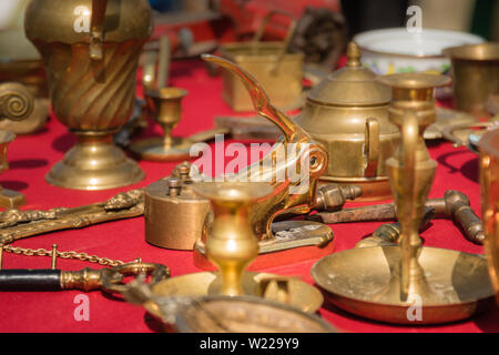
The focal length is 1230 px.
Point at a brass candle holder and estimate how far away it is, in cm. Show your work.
Position in the image: (407, 262)
Edges: (405, 322), (414, 73)
Apparent size = √((414 − 405)² + (322 − 73)²) = 249 px
True size ≈ 17.5 cm
Depth = focal length × true size / apparent size = 1230 × 17.5 / 249 = 86.4 cm
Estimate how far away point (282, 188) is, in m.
0.996
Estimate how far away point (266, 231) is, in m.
0.997
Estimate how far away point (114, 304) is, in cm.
91.7
